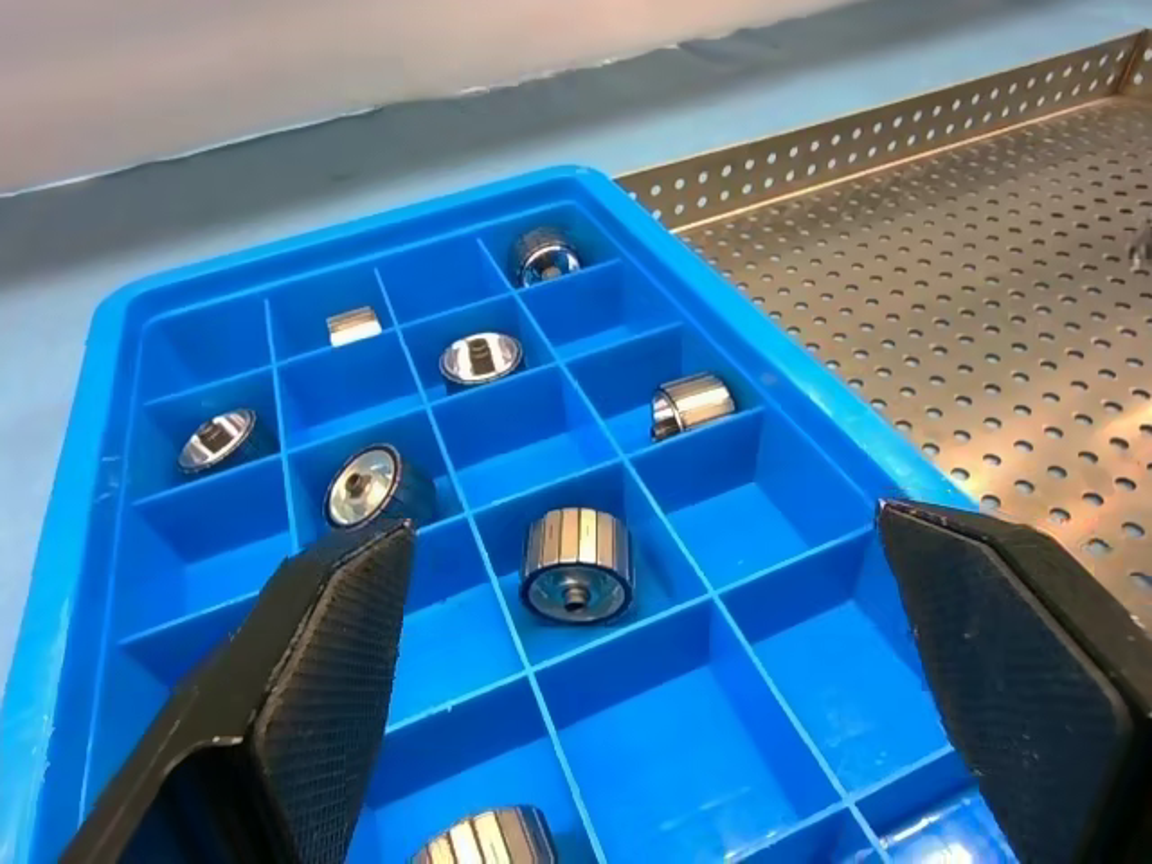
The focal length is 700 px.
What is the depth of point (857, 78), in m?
0.53
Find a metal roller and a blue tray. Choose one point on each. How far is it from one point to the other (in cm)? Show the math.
Metal roller: at (578, 580), depth ≈ 19.7 cm
Blue tray: at (753, 715), depth ≈ 17.6 cm
Gap across the image ≈ 5.3 cm
Depth gap = 19.7 − 17.6 = 2.1 cm
Total distance = √(gap across the image² + depth gap²) = √(5.3² + 2.1²) = 5.7 cm
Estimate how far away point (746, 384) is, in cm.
22.7
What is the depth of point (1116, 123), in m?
0.44
